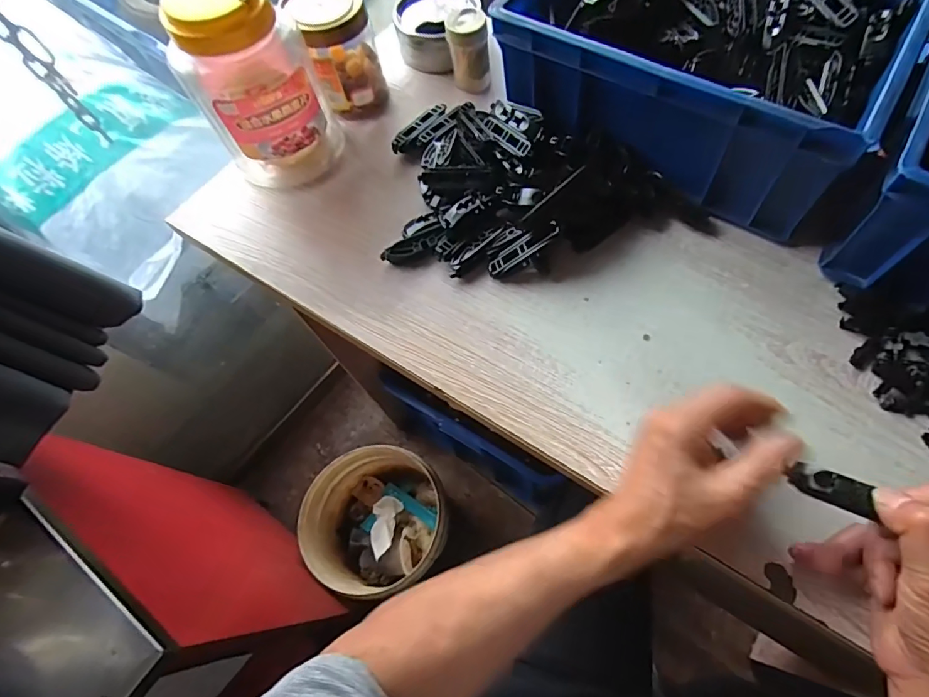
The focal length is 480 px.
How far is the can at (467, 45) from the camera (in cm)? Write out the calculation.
Edge pixels: (465, 8), (471, 94)
Real span ≈ 9.9 cm
Span in pixels = √((471 − 465)² + (94 − 8)²) = 86 px
Depth = focal length × real span / span in pixels = 480 × 9.9 / 86 = 55.3 cm
